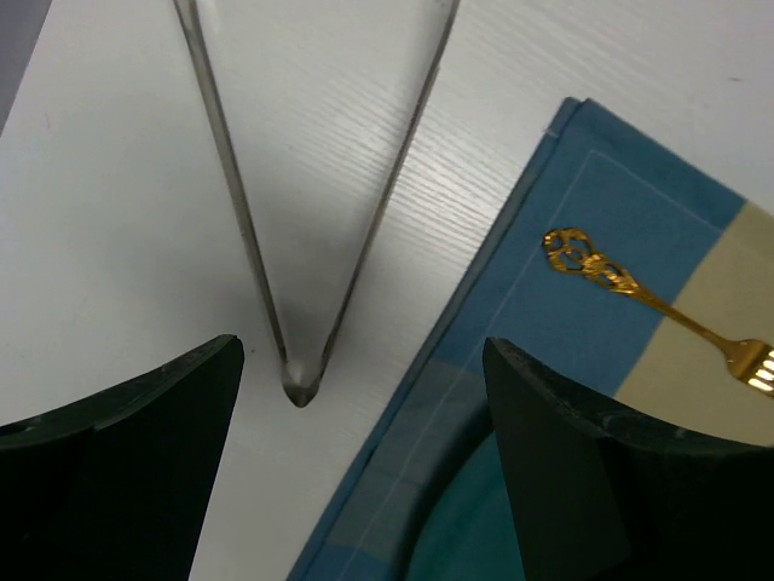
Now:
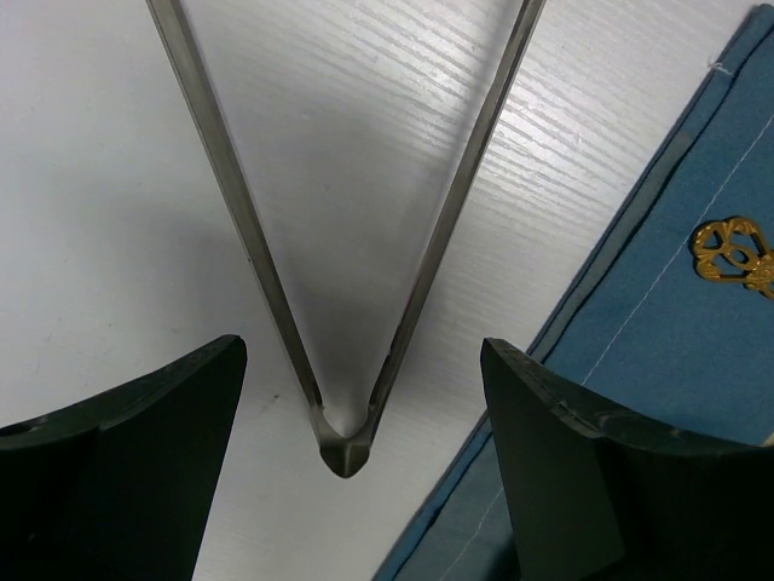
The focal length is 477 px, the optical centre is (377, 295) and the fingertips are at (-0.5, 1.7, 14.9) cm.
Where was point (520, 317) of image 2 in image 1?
[431, 294]
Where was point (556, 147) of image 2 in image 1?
[451, 176]
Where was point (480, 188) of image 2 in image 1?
[401, 201]
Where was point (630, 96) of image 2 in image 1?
[496, 146]
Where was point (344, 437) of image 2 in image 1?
[300, 385]
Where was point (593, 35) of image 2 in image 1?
[470, 108]
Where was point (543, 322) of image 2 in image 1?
[448, 298]
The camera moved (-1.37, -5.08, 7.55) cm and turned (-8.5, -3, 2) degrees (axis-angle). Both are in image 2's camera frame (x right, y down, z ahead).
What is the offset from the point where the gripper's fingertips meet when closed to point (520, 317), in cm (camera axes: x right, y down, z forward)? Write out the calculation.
In image 1: (431, 294)
Lens distortion: small
With the camera's turn undone = (431, 294) rotated by (8.5, 3, -2) degrees = (456, 220)
Disparity in y = 220 - 317 = -97 px
Pixels from centre = 220 - 295 = -75 px
Depth = (focal length × move down - pixels from centre × move ahead) / disparity = (477 × (-5.08) - (-75) × 7.55) / (-97) = (-2423.16 - (-566.25)) / (-97) = -1856.91 / (-97) = 19.1 cm
Right of the camera = (x - centre x) × depth / focal length = (520 - 377) × 19.1 / 477 = 5.7 cm
Down from the camera = (y - centre y) × depth / focal length = (317 - 295) × 19.1 / 477 = 0.9 cm
From the fingertips = (right, down, depth) - fingertips = (5.7, 0.9, 19.1) - (-0.5, 1.7, 14.9) = (6.2, -0.8, 4.2) cm
Between the fingers? no
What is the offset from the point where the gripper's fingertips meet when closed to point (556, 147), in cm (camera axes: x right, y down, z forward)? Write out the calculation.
In image 1: (451, 176)
Lens distortion: small
With the camera's turn undone = (451, 176) rotated by (8.5, 3, -2) degrees = (476, 93)
Disparity in x = 476 - 556 = -80 px
Pixels from centre = 476 - 377 = 99 px
Depth = (focal length × move right - pixels from centre × move ahead) / disparity = (477 × (-1.37) - 99 × 7.55) / (-80) = (-653.49 - 747.45) / (-80) = -1400.94 / (-80) = 17.5 cm
Right of the camera = (x - centre x) × depth / focal length = (556 - 377) × 17.5 / 477 = 6.6 cm
Down from the camera = (y - centre y) × depth / focal length = (147 - 295) × 17.5 / 477 = -5.4 cm
From the fingertips = (right, down, depth) - fingertips = (6.6, -5.4, 17.5) - (-0.5, 1.7, 14.9) = (7.1, -7.1, 2.6) cm
Between the fingers? no
